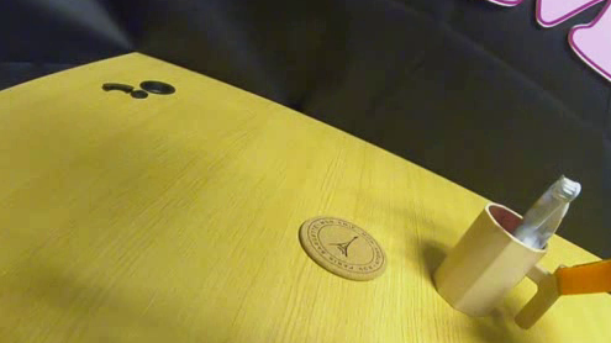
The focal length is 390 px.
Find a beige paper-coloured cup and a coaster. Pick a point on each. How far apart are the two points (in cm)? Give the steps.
Beige paper-coloured cup: at (490, 259), depth ~ 34.2 cm
Coaster: at (342, 247), depth ~ 37.5 cm
Difference in the image plane ~ 13.6 cm
Depth difference = 37.5 - 34.2 = 3.3 cm
Distance = sqrt(difference in the image plane**2 + depth difference**2) = sqrt(13.6**2 + 3.3**2) = 14.0 cm
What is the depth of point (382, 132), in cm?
64.3
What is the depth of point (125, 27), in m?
0.52
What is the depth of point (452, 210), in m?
0.59
